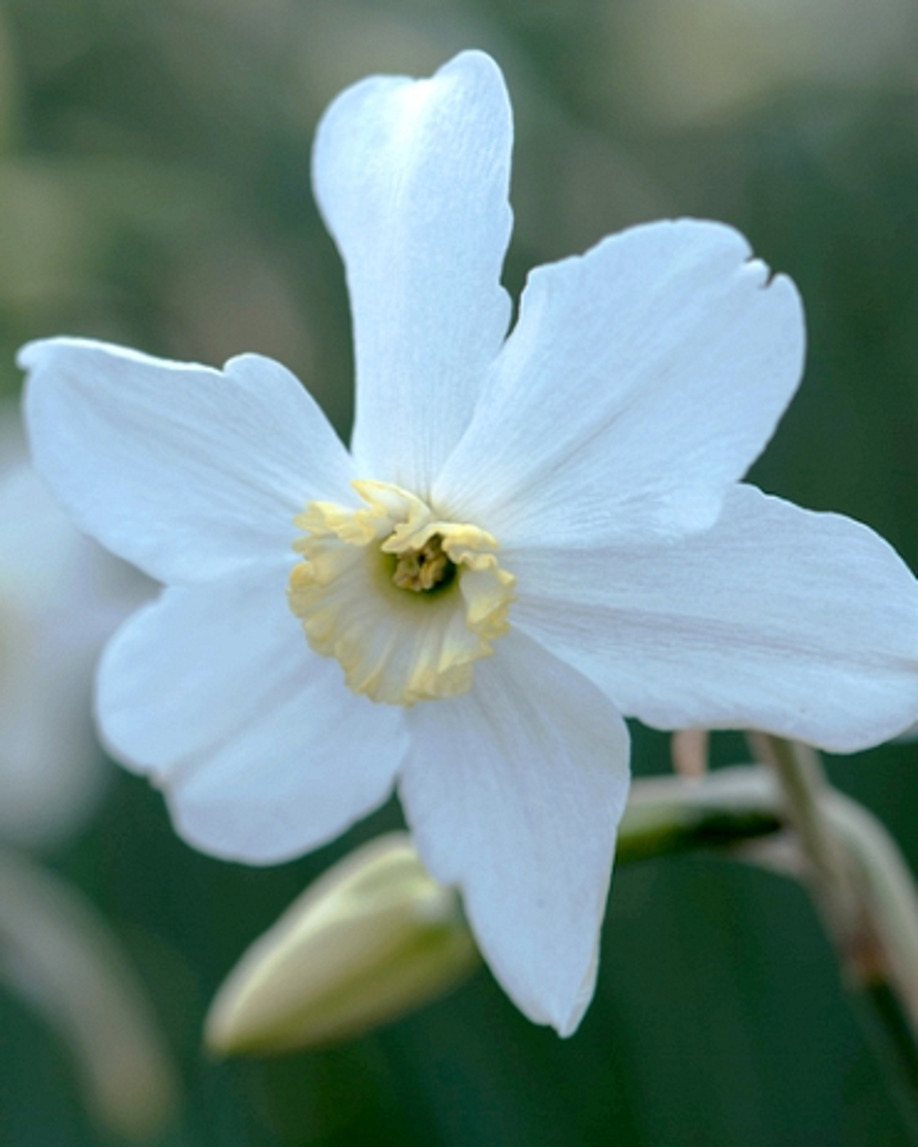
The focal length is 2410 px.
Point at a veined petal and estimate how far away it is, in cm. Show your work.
Location: (418, 251)
Opposite edges: (413, 490), (423, 83)
Size in pixels = sqrt((423 - 413)^2 + (490 - 83)^2) = 407 px
True size: about 2.4 cm
Depth = focal length * true size / size in pixels = 2410 * 2.4 / 407 = 14.2 cm
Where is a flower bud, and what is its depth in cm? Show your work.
Location: (346, 957)
Opposite edges: (207, 1043), (452, 890)
Size in pixels = sqrt((452 - 207)^2 + (1043 - 890)^2) = 289 px
True size: about 2.0 cm
Depth = focal length * true size / size in pixels = 2410 * 2.0 / 289 = 16.7 cm
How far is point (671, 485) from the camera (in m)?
0.134
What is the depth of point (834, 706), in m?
0.133
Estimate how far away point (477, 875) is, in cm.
14.7
